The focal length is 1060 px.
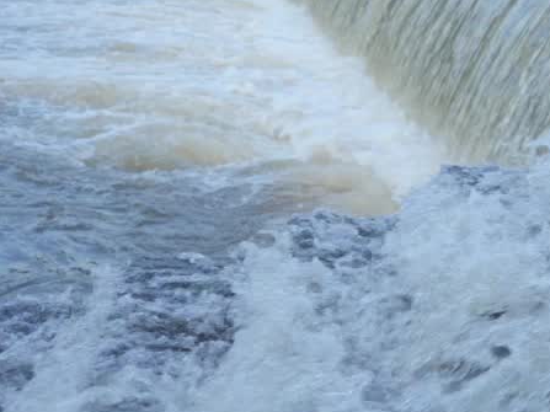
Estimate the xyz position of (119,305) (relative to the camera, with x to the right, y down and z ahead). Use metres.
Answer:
(-0.54, 0.35, 3.93)

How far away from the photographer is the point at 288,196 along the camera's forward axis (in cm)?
563

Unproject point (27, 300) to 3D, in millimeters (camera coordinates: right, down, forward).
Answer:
(-876, 343, 4067)

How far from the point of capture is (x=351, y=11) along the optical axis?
12793 mm

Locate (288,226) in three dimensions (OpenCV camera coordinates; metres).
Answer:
(0.07, 0.10, 4.93)

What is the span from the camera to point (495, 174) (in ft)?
17.1

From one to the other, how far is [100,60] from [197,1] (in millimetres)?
7874

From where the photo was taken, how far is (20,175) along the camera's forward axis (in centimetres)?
596

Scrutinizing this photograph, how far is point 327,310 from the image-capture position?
369 centimetres

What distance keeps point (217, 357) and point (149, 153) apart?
328 centimetres

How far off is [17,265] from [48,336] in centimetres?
89

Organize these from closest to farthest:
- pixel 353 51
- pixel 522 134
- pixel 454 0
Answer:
pixel 522 134, pixel 454 0, pixel 353 51

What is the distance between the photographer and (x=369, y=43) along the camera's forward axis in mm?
11166

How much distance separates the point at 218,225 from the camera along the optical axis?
504 cm

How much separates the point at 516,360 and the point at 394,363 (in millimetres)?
439

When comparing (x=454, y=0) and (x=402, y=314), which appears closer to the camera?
(x=402, y=314)

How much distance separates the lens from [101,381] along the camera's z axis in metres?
3.21

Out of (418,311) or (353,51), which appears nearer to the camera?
(418,311)

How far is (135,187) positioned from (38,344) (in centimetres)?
221

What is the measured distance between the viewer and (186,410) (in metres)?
3.01

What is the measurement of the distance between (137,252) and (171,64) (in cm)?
570

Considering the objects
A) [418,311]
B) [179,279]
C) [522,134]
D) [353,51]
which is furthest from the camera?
[353,51]
